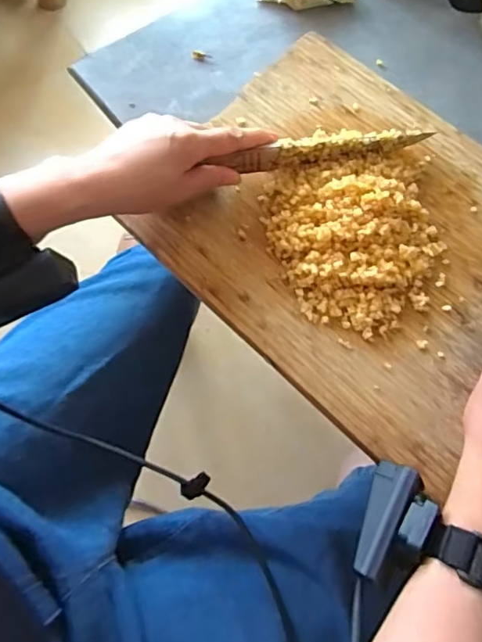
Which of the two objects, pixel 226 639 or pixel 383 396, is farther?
pixel 226 639

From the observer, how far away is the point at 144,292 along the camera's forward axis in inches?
22.81

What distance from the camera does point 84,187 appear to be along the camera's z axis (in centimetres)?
37.7

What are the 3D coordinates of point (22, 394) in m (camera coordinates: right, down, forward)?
(-0.185, 0.055, 0.505)

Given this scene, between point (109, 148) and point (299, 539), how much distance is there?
0.368 m

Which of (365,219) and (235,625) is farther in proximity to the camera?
(235,625)

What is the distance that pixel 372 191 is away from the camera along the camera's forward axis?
0.419 meters

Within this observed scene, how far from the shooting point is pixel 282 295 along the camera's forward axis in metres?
0.431

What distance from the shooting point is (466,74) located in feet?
1.675

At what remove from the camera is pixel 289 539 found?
1.670ft

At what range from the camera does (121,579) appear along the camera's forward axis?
0.495 metres

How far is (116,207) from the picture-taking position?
39.6 centimetres

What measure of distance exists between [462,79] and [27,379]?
52.1 cm

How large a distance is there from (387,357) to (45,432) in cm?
29.6

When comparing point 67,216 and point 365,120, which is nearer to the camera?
point 67,216

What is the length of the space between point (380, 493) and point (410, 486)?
1.9 centimetres

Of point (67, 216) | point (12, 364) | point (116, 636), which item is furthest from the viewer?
point (12, 364)

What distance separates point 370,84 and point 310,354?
0.888 feet

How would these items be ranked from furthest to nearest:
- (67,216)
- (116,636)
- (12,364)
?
(12,364) > (116,636) > (67,216)

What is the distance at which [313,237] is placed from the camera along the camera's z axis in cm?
42.0

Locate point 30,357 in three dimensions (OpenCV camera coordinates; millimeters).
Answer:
(-187, 25, 521)

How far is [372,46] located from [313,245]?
10.57 inches

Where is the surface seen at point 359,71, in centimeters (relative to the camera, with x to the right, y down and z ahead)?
(11.7, -24.9, 48.0)
